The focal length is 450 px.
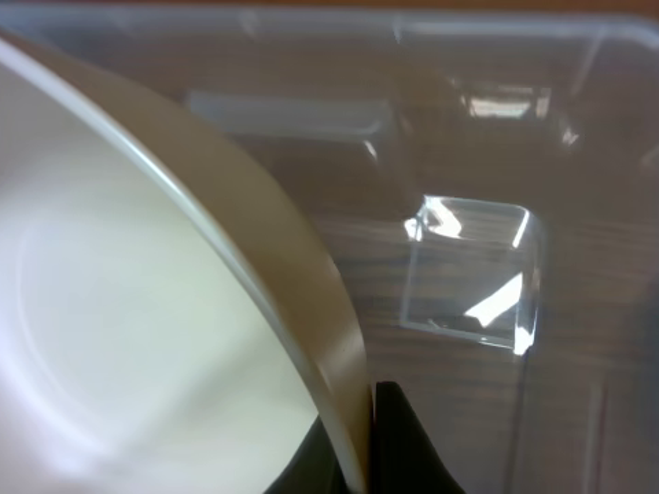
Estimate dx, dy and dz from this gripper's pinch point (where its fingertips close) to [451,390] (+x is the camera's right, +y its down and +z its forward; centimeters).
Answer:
(5.7, 4.1, 13.6)

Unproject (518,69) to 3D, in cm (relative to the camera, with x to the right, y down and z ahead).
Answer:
(11.4, -10.7, 25.8)

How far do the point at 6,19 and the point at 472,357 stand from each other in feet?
0.83

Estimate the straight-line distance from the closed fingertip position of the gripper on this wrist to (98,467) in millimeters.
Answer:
119

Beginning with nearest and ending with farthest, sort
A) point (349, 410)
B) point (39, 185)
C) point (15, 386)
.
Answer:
point (349, 410)
point (39, 185)
point (15, 386)

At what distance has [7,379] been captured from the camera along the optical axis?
0.16 metres

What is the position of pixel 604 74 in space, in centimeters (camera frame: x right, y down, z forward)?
(15.9, -10.0, 24.4)

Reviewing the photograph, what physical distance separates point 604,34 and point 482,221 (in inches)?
5.32

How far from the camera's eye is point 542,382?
22.0cm

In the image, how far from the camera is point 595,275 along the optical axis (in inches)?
8.81

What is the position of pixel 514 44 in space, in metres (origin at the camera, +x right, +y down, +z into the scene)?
(0.113, -0.124, 0.262)

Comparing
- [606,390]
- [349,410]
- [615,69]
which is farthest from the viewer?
[615,69]

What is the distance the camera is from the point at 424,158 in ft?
0.85

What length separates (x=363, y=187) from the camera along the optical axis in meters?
0.26

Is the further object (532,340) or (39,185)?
(532,340)

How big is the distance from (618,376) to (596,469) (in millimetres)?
46

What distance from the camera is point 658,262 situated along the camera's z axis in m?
0.22

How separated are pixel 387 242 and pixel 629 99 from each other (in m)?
0.16

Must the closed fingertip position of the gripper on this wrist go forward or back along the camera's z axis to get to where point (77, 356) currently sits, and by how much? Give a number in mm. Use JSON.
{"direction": "forward", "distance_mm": 65}

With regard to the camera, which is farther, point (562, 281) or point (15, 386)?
point (562, 281)

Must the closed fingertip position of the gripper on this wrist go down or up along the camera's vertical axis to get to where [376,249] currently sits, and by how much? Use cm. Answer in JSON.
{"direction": "up", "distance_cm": 3.3}

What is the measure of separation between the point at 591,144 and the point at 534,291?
0.294 feet

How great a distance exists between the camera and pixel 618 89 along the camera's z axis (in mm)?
240

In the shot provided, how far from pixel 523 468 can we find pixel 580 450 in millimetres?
29

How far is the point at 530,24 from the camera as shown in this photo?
26.2 centimetres

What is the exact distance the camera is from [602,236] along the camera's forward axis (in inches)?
8.93
